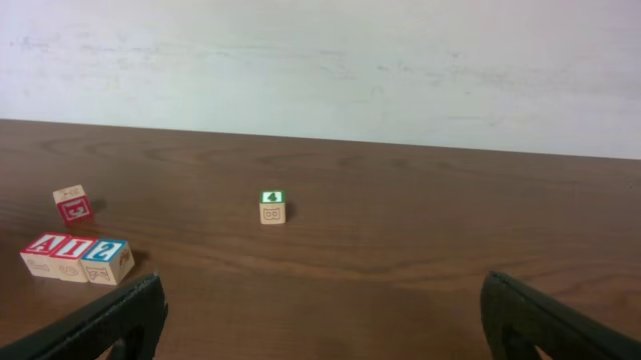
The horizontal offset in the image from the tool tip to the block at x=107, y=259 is 0.191 m to the left.
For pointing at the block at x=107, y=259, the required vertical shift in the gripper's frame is down.
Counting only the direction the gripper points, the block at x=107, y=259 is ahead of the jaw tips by 0.162 m.
